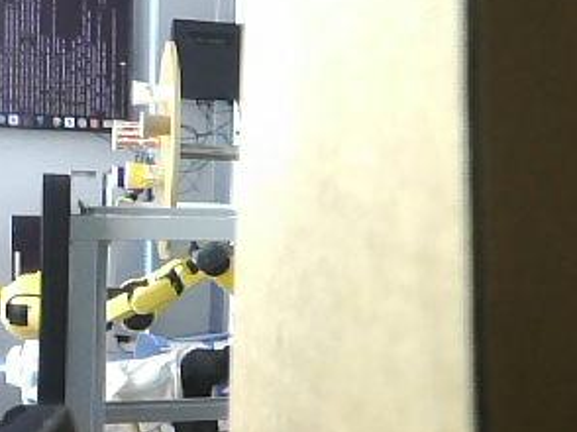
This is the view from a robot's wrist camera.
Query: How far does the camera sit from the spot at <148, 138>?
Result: 3.86 m from the camera.
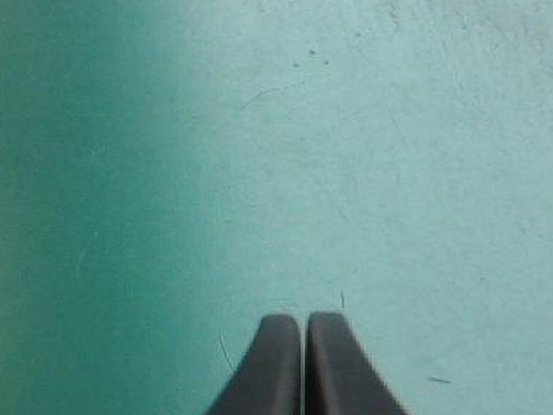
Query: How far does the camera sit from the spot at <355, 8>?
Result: 0.41 m from the camera.
